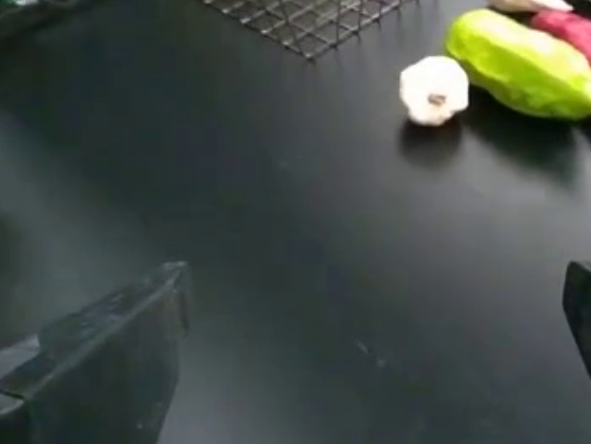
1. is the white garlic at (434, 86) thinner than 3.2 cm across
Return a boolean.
False
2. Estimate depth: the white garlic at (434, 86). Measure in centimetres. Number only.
35.4
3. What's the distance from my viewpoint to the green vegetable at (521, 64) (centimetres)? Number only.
35.1
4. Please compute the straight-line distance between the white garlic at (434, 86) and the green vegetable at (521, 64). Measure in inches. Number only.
2.2
